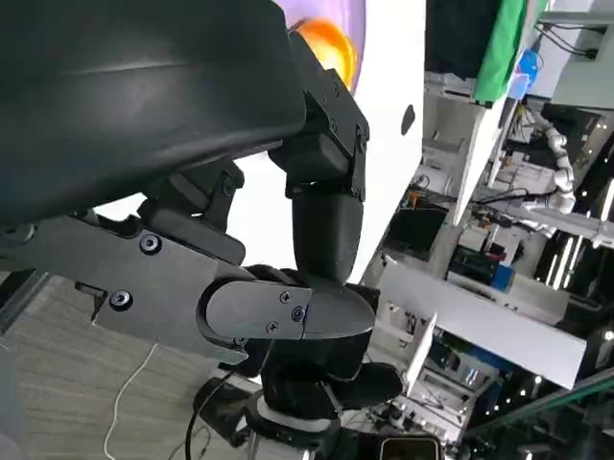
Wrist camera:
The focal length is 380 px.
By my estimate, the spot at pixel 538,446 is 13.3 feet from the camera.
From the viewpoint of this photo, the spot at pixel 546,388 is 13.5 feet away.
Of the spot at pixel 475,317 and the spot at pixel 551,269, the lower depth value goes to the spot at pixel 475,317.
The distance from the camera to the spot at pixel 526,241 is 15.8 feet.
Depth-wise, of the spot at pixel 480,308 and the spot at pixel 563,152, the nearer is the spot at pixel 563,152.
